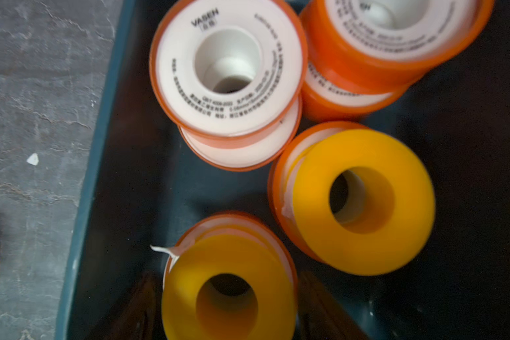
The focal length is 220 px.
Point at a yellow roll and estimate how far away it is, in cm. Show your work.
Position in the image: (368, 241)
Opposite edges: (292, 202), (434, 202)
Size in the image = 434 - 292 = 142 px
Physical size: about 5.8 cm
Depth = focal length * physical size / size in the image = 220 * 5.8 / 142 = 9.0 cm
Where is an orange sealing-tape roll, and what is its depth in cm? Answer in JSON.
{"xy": [390, 19], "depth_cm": 11.0}
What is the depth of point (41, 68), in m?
0.172
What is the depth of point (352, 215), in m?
0.119
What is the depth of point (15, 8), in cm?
17.8
